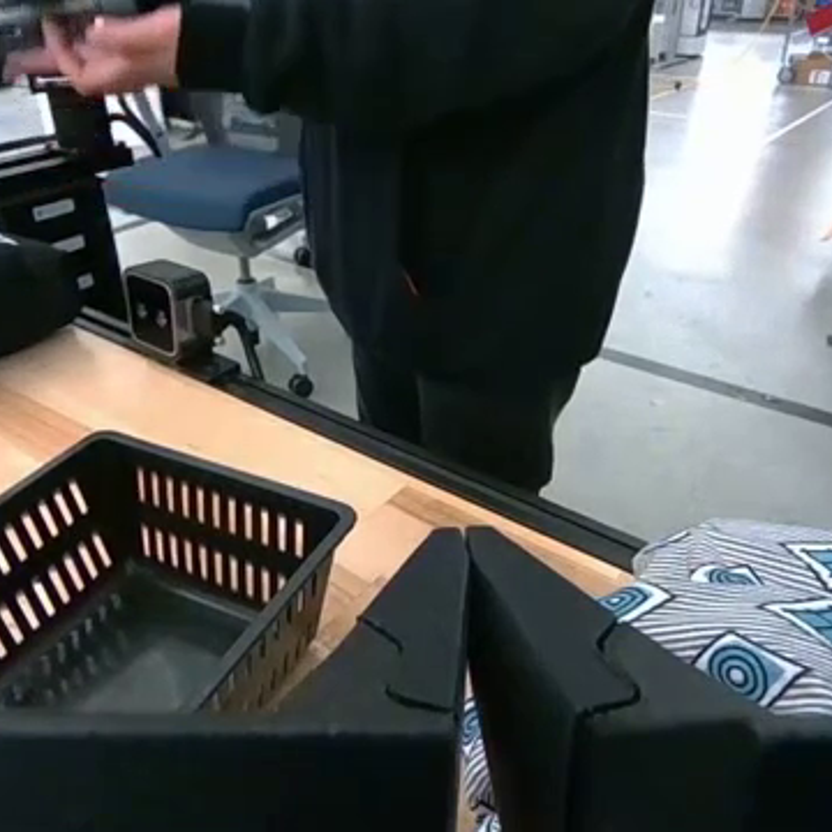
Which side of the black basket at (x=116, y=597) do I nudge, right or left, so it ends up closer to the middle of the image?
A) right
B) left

B)

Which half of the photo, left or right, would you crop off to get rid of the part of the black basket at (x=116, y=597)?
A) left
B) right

A)

